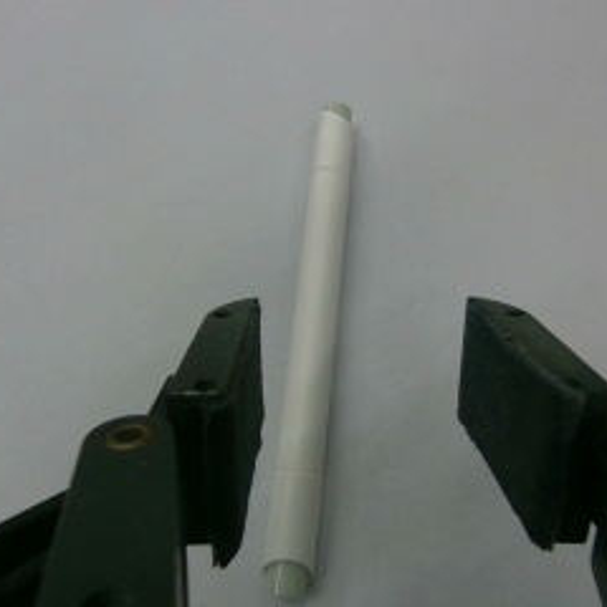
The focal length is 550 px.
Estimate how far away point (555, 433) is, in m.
0.072
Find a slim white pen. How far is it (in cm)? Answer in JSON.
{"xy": [309, 375], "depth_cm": 15.2}
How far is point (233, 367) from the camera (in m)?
0.080
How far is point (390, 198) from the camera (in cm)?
18.0
